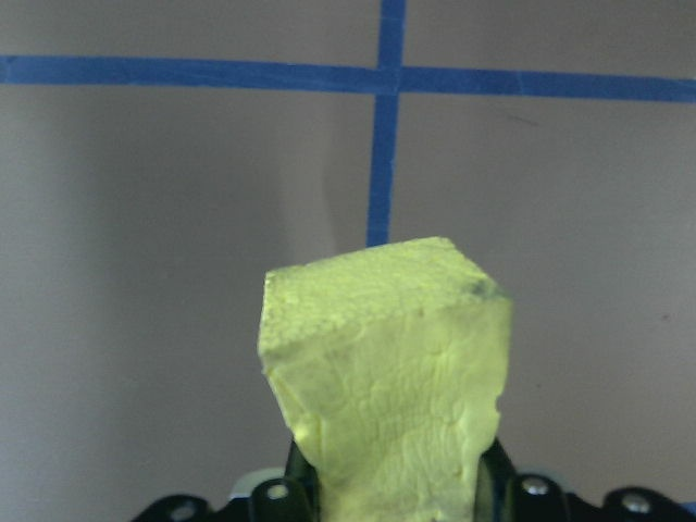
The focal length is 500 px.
How distant is the spot at pixel <12, 331> from the spot at pixel <75, 359> (inches)? Round it. Tell me briefly.

Around 1 inch.

What depth would a depth sensor at the camera report for the spot at pixel <228, 129> (inches)? Round it. Answer in a sentence.

The depth is 8 inches.

Could you check if the spot at pixel <258, 186> is closer to the camera than 20 inches? Answer yes or no.

yes

Say the depth of the spot at pixel <12, 331>. (in inches) Round it. Tell me briefly.

Approximately 9 inches.

Where along the depth axis is the spot at pixel <75, 359>, counting from the camera (inches)? Round it. Answer in a sentence.

The depth is 9 inches.

Give an estimate of the distance between the spot at pixel <228, 129> and the spot at pixel <470, 197>. (in inches) Round it. Tell me briefly.

Approximately 4 inches.

